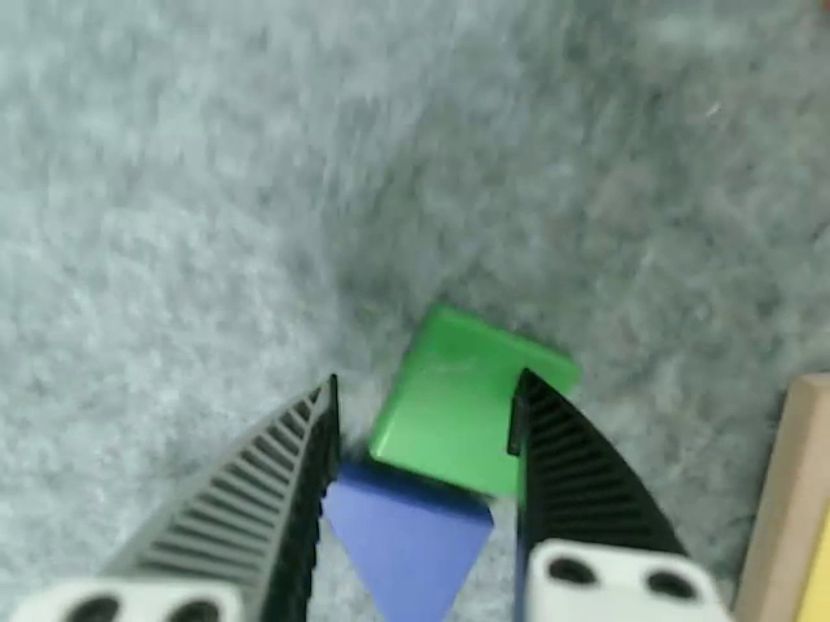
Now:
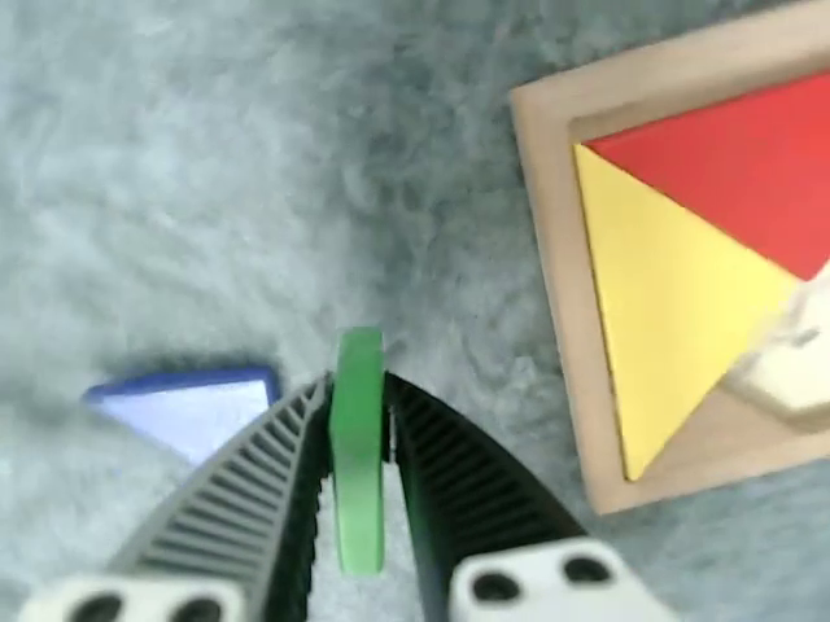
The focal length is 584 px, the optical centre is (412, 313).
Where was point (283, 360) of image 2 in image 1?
[498, 505]
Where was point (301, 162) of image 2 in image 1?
[633, 330]
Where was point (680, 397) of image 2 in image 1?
out of view
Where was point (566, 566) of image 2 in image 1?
on the gripper
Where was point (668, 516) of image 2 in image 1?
out of view
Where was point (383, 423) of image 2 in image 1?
on the gripper
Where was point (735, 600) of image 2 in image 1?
out of view
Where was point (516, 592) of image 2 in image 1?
on the gripper
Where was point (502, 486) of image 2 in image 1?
on the gripper
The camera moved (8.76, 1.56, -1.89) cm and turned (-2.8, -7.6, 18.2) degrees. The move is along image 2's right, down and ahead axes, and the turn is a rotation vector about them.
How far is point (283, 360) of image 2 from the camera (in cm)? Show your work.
In image 1: (498, 505)
Lens distortion: small
Without the rotation = (498, 505) rotated by (2.8, 7.6, -18.2) degrees = (629, 431)
Shift in x = 629 - 283 = 346 px
Pixels from centre = 629 - 412 = 217 px
Depth = (focal length * move right - pixels from centre * move ahead) / shift = (584 * 8.76 - 217 * (-1.89)) / 346 = (5115.84 - (-410.13)) / 346 = 5525.97 / 346 = 16.0 cm
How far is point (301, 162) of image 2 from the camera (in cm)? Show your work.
In image 1: (633, 330)
Lens distortion: small
Without the rotation = (633, 330) rotated by (2.8, 7.6, -18.2) degrees = (715, 215)
Shift in x = 715 - 301 = 414 px
Pixels from centre = 715 - 412 = 303 px
Depth = (focal length * move right - pixels from centre * move ahead) / shift = (584 * 8.76 - 303 * (-1.89)) / 414 = (5115.84 - (-572.67)) / 414 = 5688.51 / 414 = 13.7 cm
